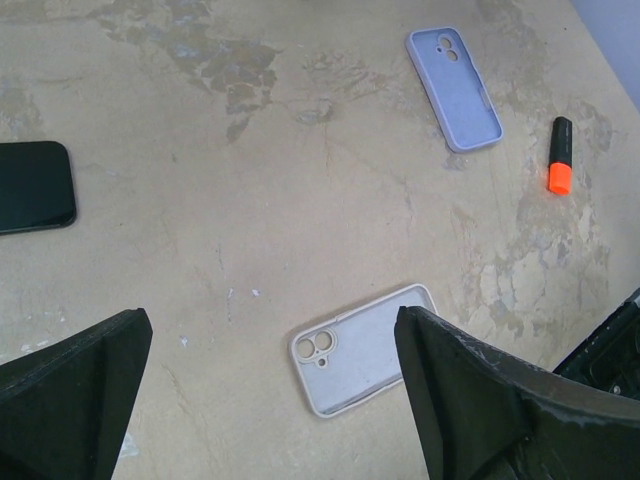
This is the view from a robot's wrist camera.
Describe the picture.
Two phone cases, a dark phone and a black and orange marker lie on a worn, stained surface, with dark gripper fingers at the bottom.

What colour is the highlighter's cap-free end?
That end of the highlighter is bright orange.

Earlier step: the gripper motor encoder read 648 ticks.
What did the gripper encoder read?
648 ticks

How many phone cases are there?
Two phone cases

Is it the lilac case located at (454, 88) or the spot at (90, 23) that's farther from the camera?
The lilac case located at (454, 88) is deeper.

